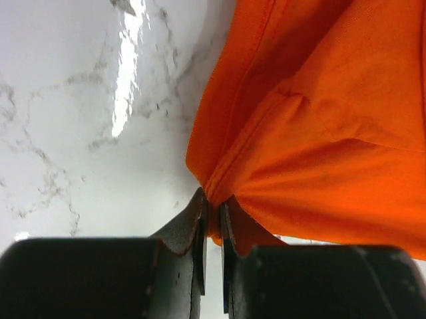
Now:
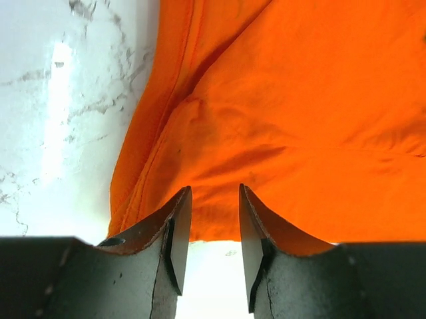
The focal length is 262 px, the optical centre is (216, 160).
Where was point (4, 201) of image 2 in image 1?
[58, 193]
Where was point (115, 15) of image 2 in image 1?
[161, 9]
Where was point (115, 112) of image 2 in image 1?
[159, 117]
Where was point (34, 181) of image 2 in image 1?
[82, 178]
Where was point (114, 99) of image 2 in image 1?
[159, 103]
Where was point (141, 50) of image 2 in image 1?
[190, 50]
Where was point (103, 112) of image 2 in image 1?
[147, 117]
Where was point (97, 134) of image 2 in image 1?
[140, 139]
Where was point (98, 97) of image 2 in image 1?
[142, 101]
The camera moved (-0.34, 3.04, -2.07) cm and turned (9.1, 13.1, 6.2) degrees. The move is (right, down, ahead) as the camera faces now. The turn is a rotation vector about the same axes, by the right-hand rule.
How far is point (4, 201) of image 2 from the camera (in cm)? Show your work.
Same point in image 1: (58, 193)
Lens distortion: small
Corrected for the turn = (58, 193) rotated by (-9.1, -13.1, -6.2) degrees = (-40, 273)
Parallax in y = 273 - 201 = 72 px
Pixels from centre = 273 - 160 = 113 px
Depth = (focal length · move down - pixels from centre · move ahead) / parallax = (262 · 3.04 - 113 · (-2.07)) / 72 = (796.48 - (-233.91)) / 72 = 1030.39 / 72 = 14.3 cm
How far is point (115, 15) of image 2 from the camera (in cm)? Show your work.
Same point in image 1: (161, 9)
Lens distortion: small
Corrected for the turn = (161, 9) rotated by (-9.1, -13.1, -6.2) degrees = (87, 60)
Parallax in y = 60 - 15 = 45 px
Pixels from centre = 60 - 160 = -100 px
Depth = (focal length · move down - pixels from centre · move ahead) / parallax = (262 · 3.04 - (-100) · (-2.07)) / 45 = (796.48 - 207) / 45 = 589.48 / 45 = 13.1 cm
